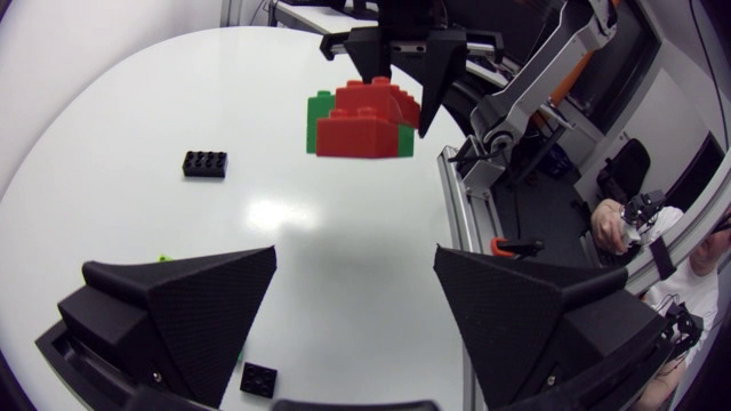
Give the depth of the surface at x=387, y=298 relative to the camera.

28.7 centimeters, roughly.

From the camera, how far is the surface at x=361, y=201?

Around 37.1 centimeters.

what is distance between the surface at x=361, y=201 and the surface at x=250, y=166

Roughly 16.9 centimeters.

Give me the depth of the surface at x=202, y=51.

Approximately 54.1 centimeters.

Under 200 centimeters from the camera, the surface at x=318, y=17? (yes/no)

yes

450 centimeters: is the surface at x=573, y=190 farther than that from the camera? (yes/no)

no

